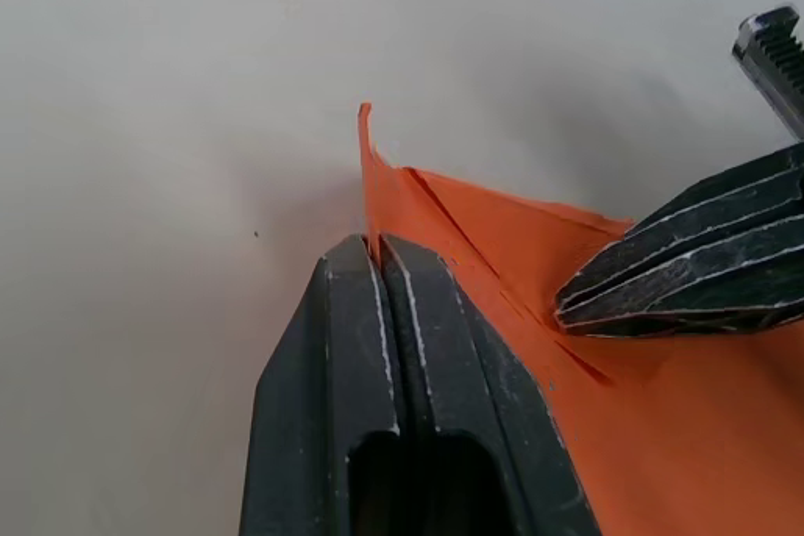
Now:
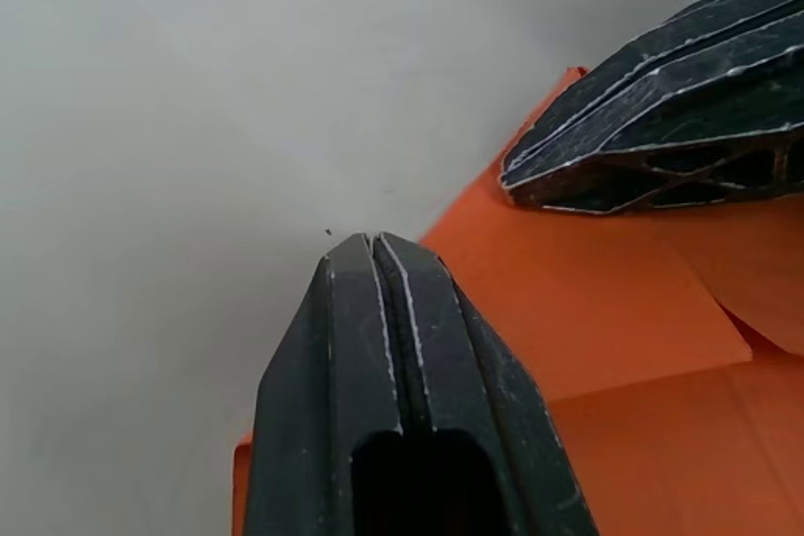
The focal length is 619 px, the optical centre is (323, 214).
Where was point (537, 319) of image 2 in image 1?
hidden
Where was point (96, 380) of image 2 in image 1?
[55, 337]
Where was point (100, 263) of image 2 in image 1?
[65, 238]
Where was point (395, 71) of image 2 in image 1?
[333, 112]
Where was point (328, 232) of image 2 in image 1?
[256, 234]
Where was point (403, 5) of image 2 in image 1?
[347, 55]
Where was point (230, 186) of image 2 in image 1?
[183, 189]
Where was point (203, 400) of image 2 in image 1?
[145, 364]
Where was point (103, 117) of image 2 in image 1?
[76, 107]
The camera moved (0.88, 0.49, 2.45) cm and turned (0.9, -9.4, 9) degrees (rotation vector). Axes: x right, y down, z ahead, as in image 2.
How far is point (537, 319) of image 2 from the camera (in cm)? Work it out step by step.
Same point in image 1: hidden, so can't triangulate
Depth ~ 9.8 cm
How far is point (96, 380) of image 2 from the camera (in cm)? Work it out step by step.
Same point in image 1: (55, 337)
Lens distortion: small
Corrected for the turn = (55, 337) rotated by (-0.9, 9.4, -9) degrees = (189, 371)
Parallax in x = 189 - 96 = 93 px
Pixels from centre = 189 - 323 = -134 px
Depth = (focal length * move right - pixels from centre * move ahead) / parallax = (619 * 0.88 - (-134) * 2.45) / 93 = (544.72 - (-328.3)) / 93 = 873.02 / 93 = 9.4 cm
